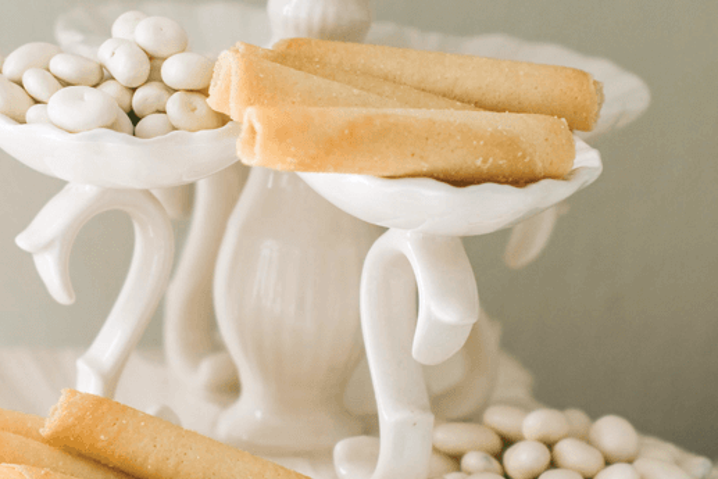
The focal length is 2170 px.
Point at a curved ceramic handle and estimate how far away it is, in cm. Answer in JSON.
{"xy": [404, 354], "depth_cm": 60.0}
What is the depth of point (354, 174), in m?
0.54
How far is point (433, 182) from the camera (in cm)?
53.9
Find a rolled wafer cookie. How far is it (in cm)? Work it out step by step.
Location: (407, 143)
Edges: (239, 138), (574, 150)
Apparent size = sqrt((574 - 239)**2 + (150 - 138)**2) = 335 px
True size ~ 8.4 cm
Distance = focal length * true size / apparent size = 2170 * 8.4 / 335 = 54.4 cm
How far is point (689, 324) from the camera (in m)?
0.88
